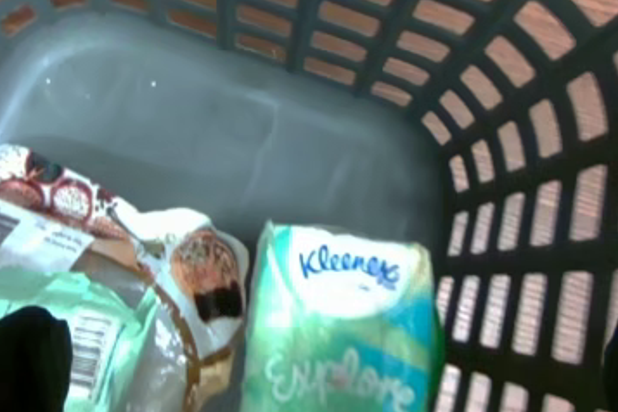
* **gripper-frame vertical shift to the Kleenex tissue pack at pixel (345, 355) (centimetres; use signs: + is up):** -4.9
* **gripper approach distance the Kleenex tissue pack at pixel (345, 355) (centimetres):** 4.2
